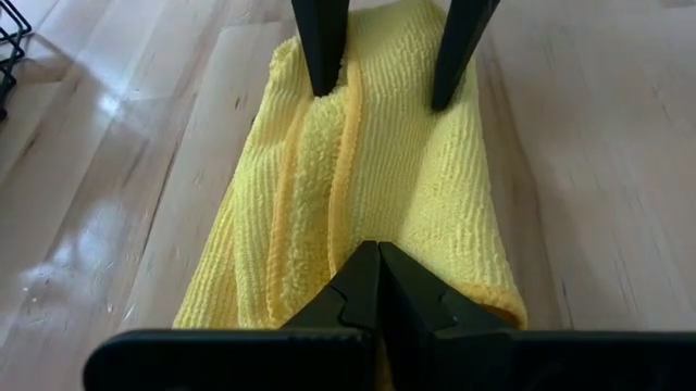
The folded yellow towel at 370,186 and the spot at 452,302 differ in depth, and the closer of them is the spot at 452,302.
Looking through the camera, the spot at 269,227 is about 10.5 cm away.
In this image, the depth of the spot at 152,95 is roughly 17.0 cm.
